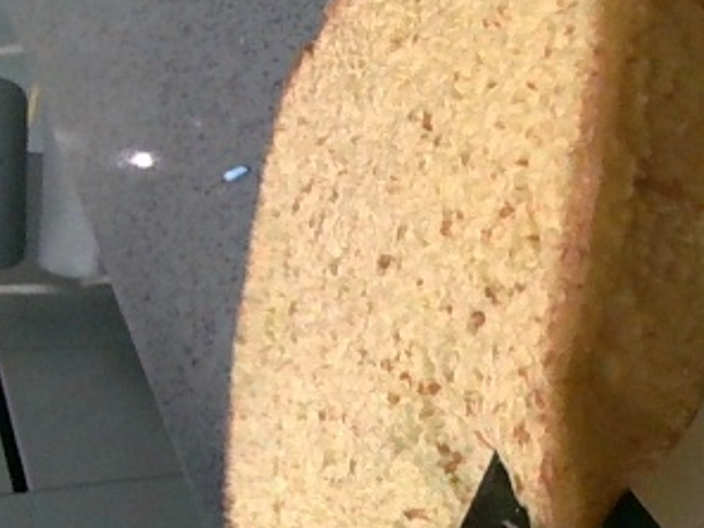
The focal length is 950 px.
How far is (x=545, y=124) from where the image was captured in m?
0.087

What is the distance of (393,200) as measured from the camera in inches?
5.01

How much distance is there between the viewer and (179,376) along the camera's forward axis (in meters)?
0.409

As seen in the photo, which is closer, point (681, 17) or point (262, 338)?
point (681, 17)

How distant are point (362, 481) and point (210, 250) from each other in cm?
26.2

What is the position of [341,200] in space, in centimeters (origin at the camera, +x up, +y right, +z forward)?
(1.0, -0.1, 14.8)

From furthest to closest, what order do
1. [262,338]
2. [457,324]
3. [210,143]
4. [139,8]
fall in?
1. [139,8]
2. [210,143]
3. [262,338]
4. [457,324]

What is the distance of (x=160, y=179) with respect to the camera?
0.433 m

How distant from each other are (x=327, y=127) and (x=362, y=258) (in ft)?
0.108

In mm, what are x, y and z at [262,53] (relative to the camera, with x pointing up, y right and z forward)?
(76, -31, 344)

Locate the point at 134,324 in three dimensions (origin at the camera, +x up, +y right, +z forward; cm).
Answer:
(-2.8, -10.1, 45.7)

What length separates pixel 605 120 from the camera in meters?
0.080

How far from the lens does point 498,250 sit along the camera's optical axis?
9.5cm

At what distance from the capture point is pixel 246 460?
0.591 feet

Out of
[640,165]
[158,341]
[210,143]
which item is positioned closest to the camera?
[640,165]

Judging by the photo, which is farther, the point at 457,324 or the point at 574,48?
the point at 457,324

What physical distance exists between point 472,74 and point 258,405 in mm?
90

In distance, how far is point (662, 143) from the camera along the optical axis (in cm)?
7.9

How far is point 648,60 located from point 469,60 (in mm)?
31

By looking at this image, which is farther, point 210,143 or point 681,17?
point 210,143

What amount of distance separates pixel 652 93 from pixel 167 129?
1.197 ft

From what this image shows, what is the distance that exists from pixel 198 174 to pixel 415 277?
0.948 ft

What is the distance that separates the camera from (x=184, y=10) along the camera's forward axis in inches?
16.14
